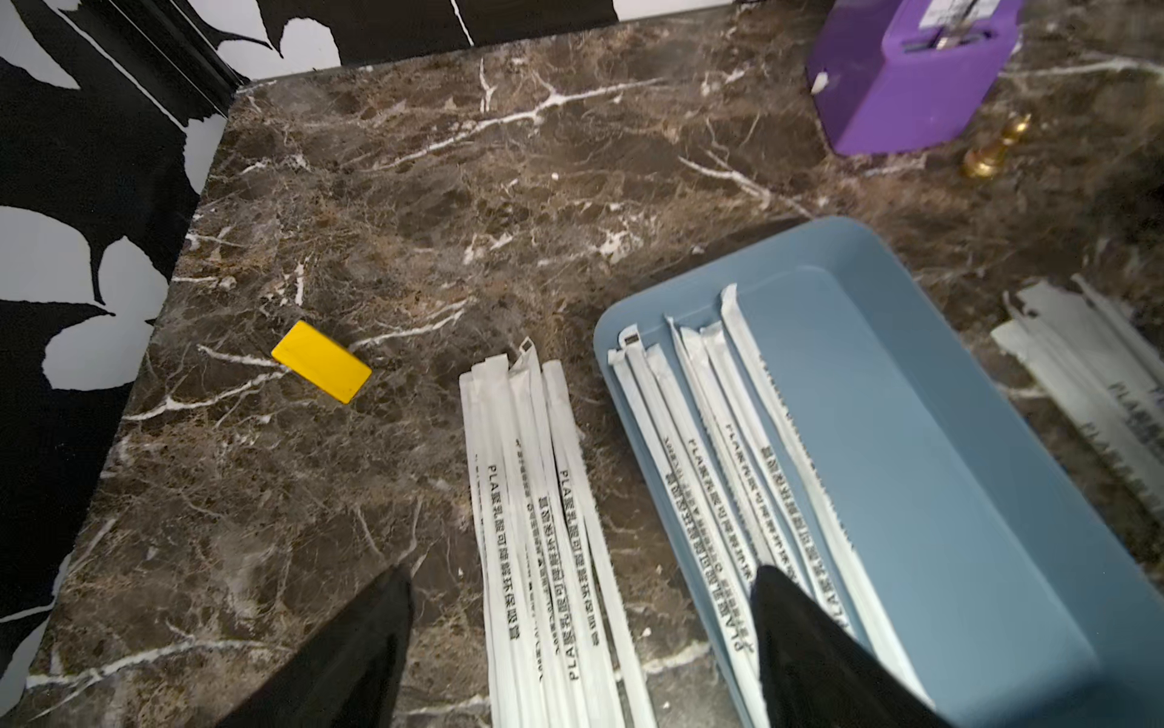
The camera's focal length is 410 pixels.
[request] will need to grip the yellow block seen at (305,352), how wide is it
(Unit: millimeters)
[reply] My estimate is 31 millimetres.
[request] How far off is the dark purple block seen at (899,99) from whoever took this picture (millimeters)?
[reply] Looks like 282 millimetres.
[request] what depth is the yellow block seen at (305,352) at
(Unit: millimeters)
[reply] Approximately 285 millimetres.
